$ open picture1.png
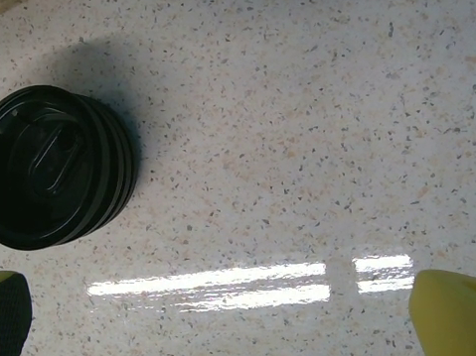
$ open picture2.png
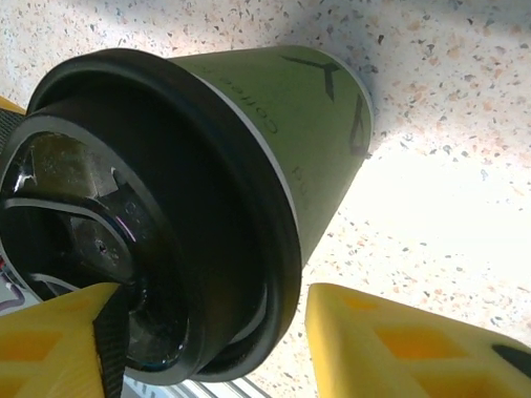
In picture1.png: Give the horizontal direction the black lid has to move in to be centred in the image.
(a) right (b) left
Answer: a
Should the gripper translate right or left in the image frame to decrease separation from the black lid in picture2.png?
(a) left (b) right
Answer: a
